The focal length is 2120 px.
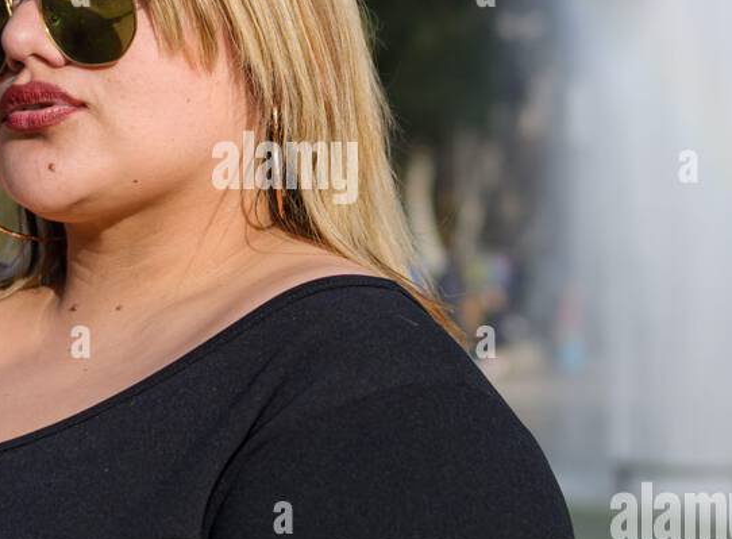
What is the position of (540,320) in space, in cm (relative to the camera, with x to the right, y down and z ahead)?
(234, 69, 2860)

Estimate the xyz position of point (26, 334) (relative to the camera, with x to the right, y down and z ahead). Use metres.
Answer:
(-0.34, 0.06, 2.09)

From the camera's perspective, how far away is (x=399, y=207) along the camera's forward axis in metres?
2.11

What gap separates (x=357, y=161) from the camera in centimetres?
204

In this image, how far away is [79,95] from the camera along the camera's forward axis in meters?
1.96

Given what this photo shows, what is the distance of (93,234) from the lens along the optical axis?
205cm

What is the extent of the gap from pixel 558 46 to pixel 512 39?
614 millimetres

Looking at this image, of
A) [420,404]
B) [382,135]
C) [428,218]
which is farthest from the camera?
[428,218]

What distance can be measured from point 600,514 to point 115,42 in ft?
34.1

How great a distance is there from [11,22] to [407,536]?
2.26 feet

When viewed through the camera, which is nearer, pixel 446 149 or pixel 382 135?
pixel 382 135

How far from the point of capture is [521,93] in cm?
2736

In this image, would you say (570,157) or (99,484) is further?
(570,157)

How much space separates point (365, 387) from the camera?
1.67 meters

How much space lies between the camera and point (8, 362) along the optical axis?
2.04 m

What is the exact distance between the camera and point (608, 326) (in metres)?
18.3

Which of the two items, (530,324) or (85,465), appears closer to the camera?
(85,465)

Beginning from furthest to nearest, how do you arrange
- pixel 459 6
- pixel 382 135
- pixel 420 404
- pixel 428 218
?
pixel 428 218
pixel 459 6
pixel 382 135
pixel 420 404

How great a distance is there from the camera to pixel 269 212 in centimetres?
200

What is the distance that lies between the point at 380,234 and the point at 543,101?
28.5 metres

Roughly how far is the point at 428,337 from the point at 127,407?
0.27 m

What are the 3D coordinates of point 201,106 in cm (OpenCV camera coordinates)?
(-15, -15, 195)

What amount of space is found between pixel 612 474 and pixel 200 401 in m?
11.8
